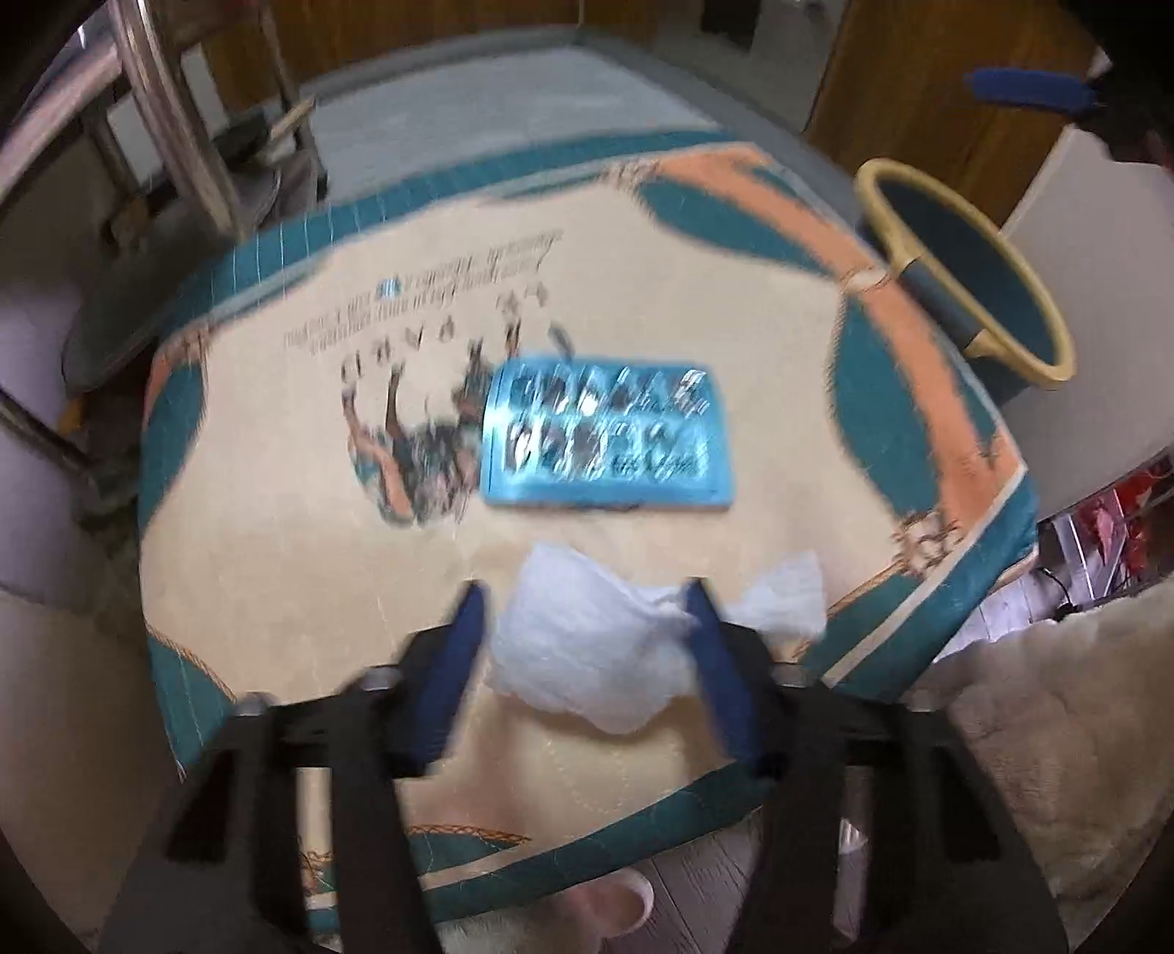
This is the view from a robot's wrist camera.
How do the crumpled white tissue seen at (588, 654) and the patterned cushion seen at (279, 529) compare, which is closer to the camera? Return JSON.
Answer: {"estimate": "crumpled white tissue"}
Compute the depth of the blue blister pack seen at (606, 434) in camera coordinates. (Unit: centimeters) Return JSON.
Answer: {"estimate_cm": 17.6}
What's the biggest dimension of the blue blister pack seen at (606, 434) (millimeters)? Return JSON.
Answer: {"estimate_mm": 99}
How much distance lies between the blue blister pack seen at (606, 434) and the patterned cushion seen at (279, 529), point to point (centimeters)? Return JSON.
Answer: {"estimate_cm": 14.5}
